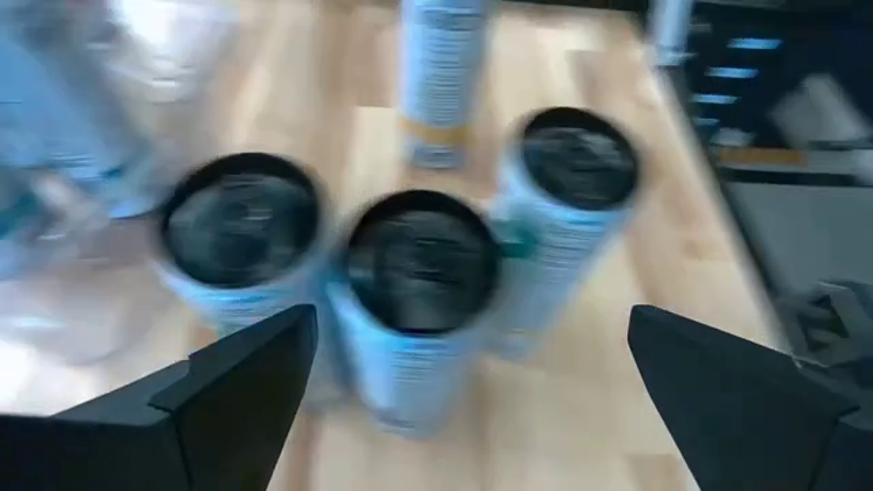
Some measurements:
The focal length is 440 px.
1. Is the gripper's horizontal pixel coordinate larger or smaller than the soda can @ (243, 225)'s, when x is measured from the left edge of the camera image?
Larger.
2. Suppose a robot must pull the soda can @ (243, 225), not push it, so it lines up with the image centre. Which side of the soda can @ (243, 225) should the gripper hold, left or right?
Right.
3. Which side should I shove the white can @ (235, 304) from, right or left, so it slides out of the frame across the closer side edge?
Right.
